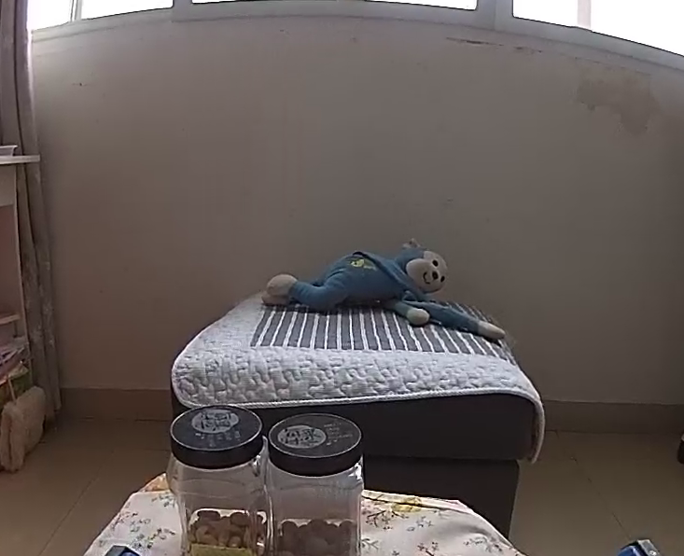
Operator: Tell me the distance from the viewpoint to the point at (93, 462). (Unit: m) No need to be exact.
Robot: The z-distance from the camera to the point at (93, 462) is 1.2 meters.
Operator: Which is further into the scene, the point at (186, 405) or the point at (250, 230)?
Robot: From the camera's viewpoint, the farther of the point at (186, 405) and the point at (250, 230) is the point at (250, 230).
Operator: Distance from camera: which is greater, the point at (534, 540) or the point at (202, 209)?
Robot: Of the point at (534, 540) and the point at (202, 209), the one farther from the camera is the point at (202, 209).
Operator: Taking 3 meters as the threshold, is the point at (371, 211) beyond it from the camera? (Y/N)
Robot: N
